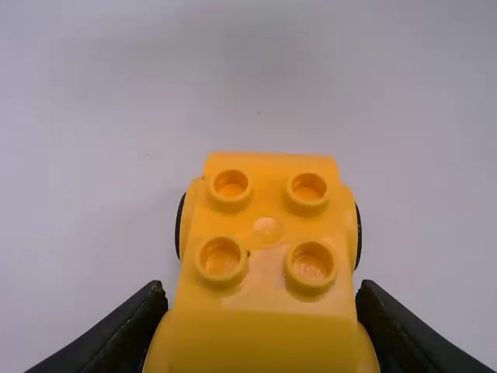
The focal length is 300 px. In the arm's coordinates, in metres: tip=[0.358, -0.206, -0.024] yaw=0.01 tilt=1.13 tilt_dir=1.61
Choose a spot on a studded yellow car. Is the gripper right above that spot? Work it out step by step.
Studded yellow car: pixel (268, 265)
Spot straight below the gripper: (256, 299)
Gap right in the picture ≈ 0.004 m
Gap up in the picture ≈ -0.006 m (as if seen from straight overhead; perspective puts the point's pixel above the landing spot)
Picture right, in the arm's axes = (cos(yaw), sin(yaw)) = (cos(0.01), sin(0.01)) = (1.000, 0.010)
Picture up, in the arm's axes = (-sin(yaw), cos(yaw)) = (-0.010, 1.000)
Move = gap right * picture right + gap up * picture up = 0.004 * (1.000, 0.010) + (-0.006) * (-0.010, 1.000) = (0.004, -0.006) m
New position = tip + move = (0.358, -0.206) + (0.004, -0.006) = (0.362, -0.212) m
Length of the move = sqrt(0.004^2 + (-0.006)^2) = 0.007 m
Lined up (within 0.02 m)? 0.007 < 0.02, so yes
